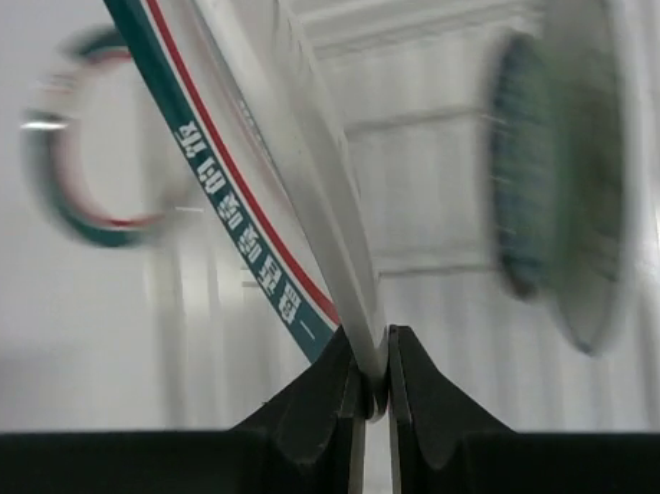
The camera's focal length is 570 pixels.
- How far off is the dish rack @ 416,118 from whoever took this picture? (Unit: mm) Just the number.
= 431
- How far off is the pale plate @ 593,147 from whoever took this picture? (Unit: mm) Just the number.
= 270
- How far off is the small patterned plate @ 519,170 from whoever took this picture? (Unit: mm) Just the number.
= 365
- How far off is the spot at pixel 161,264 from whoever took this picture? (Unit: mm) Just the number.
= 541
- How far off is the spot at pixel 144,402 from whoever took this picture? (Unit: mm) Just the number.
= 545
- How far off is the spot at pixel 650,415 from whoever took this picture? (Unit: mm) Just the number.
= 351
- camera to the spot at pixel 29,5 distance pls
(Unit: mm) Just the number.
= 634
